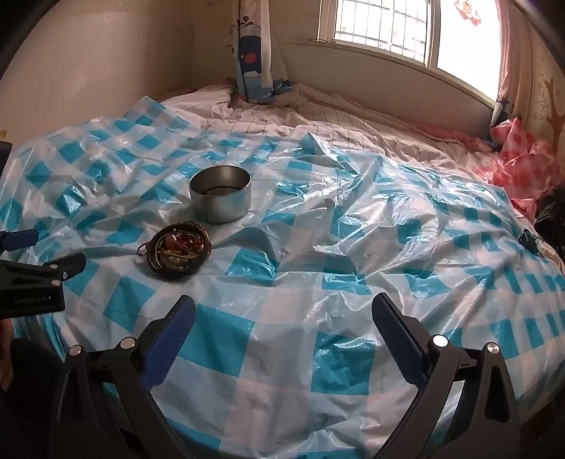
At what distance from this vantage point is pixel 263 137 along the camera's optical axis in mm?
630

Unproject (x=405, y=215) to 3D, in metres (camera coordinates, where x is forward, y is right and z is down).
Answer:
(0.320, 0.202, -0.035)

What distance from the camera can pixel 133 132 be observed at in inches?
18.25

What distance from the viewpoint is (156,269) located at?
21.5 cm

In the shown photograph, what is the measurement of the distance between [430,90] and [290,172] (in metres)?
1.089

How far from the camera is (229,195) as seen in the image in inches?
11.45

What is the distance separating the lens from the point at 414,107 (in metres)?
0.864

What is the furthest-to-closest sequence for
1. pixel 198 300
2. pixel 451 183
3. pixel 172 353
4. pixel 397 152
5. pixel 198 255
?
pixel 397 152, pixel 451 183, pixel 198 255, pixel 198 300, pixel 172 353

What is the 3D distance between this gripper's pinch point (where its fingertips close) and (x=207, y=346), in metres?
0.088

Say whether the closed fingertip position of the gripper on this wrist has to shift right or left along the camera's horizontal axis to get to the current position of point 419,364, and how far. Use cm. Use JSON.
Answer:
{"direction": "right", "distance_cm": 4.9}

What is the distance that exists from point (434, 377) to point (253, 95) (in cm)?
110.8

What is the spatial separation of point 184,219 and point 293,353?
0.848 ft

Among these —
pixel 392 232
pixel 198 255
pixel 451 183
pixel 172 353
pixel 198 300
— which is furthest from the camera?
pixel 451 183

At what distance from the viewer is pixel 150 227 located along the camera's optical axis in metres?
0.287

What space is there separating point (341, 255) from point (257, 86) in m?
0.950

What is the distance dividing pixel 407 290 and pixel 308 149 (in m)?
0.473

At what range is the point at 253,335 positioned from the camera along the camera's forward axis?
0.167 meters

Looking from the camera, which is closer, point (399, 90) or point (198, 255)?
point (198, 255)

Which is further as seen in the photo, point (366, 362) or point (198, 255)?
point (198, 255)

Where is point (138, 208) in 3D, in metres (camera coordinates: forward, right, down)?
(0.297, -0.237, -0.046)

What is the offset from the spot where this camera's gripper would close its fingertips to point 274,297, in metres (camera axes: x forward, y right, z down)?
(0.079, -0.010, 0.023)

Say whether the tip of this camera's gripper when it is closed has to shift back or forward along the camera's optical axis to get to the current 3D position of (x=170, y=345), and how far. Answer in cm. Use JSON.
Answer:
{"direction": "back", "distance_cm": 5.1}

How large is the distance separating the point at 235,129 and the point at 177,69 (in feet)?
2.477

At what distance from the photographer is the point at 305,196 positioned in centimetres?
38.0

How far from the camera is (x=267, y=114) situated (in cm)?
83.3

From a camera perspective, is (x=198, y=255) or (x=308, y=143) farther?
(x=308, y=143)

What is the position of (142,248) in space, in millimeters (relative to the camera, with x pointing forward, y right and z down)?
(252, -192, 15)
